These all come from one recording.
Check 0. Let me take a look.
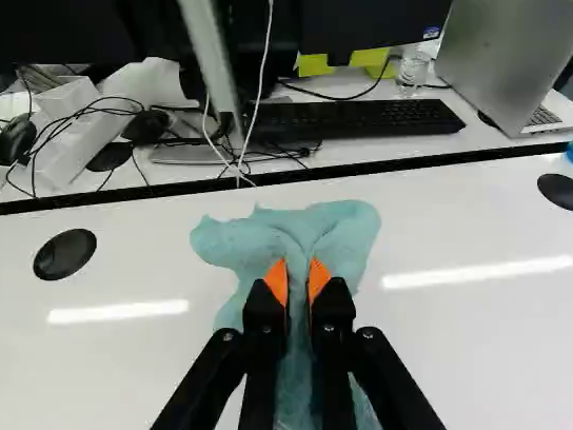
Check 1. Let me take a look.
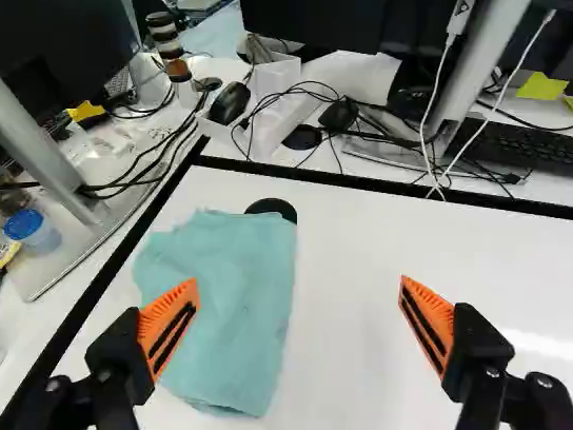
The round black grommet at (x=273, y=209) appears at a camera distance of 40.8 cm.
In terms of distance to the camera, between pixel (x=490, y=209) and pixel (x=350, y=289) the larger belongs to pixel (x=490, y=209).
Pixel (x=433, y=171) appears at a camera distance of 43.5 cm.
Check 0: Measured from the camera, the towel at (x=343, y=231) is 17.6 cm away.
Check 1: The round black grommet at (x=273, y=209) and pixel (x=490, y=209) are 35.8 cm apart.
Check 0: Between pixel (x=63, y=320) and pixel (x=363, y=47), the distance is 61.7 cm.
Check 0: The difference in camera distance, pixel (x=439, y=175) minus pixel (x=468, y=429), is 22.2 cm.
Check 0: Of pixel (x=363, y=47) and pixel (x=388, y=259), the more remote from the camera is pixel (x=363, y=47).
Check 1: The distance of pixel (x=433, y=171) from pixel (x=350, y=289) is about 27.3 cm.
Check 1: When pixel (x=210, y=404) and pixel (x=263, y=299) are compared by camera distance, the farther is pixel (x=263, y=299).
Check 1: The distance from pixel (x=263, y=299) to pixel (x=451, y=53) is 49.1 cm.
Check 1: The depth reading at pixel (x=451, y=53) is 41.4 cm.
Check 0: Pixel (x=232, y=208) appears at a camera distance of 42.1 cm.
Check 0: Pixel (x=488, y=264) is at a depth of 33.8 cm.
